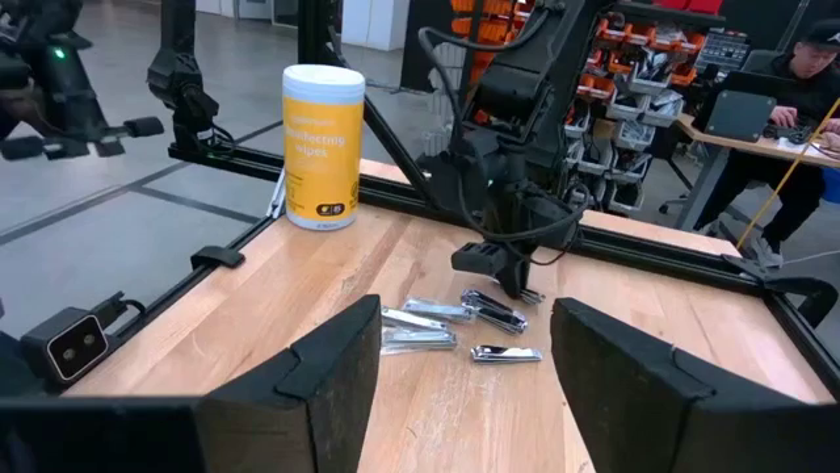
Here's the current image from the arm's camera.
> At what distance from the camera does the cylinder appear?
521 millimeters
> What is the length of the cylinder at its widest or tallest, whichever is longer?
223 millimeters
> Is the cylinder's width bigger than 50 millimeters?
yes
